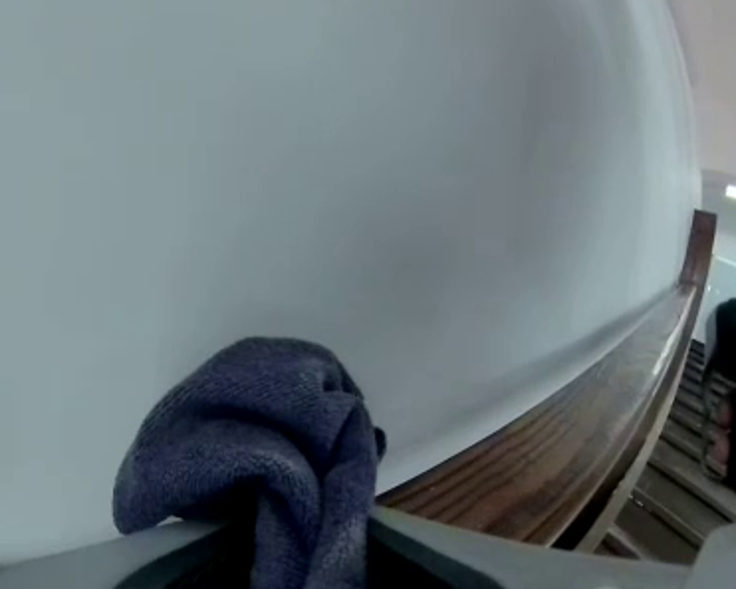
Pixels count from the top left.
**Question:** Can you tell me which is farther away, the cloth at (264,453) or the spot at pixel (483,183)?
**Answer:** the spot at pixel (483,183)

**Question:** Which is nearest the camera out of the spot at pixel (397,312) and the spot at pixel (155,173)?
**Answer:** the spot at pixel (155,173)

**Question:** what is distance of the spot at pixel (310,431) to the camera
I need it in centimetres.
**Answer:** 8.6 centimetres

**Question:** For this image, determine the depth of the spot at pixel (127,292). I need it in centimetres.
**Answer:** 8.3 centimetres

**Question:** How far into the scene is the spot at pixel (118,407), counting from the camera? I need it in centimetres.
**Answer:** 8.5 centimetres

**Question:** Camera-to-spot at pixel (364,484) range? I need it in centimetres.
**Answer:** 8.2 centimetres

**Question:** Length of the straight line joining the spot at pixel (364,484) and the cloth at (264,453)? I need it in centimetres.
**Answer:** 3.3 centimetres

